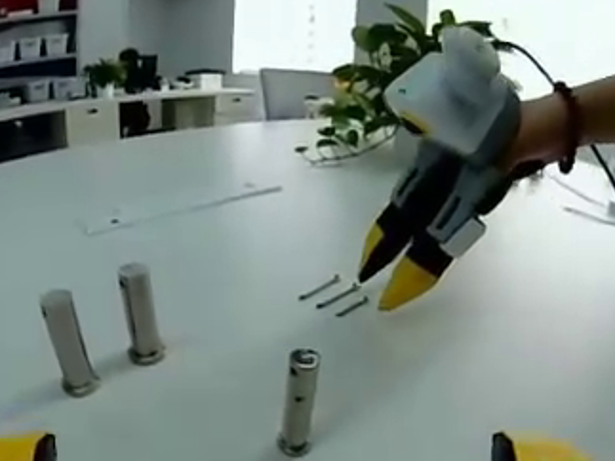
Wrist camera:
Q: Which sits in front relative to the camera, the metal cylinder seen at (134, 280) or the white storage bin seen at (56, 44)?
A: the metal cylinder
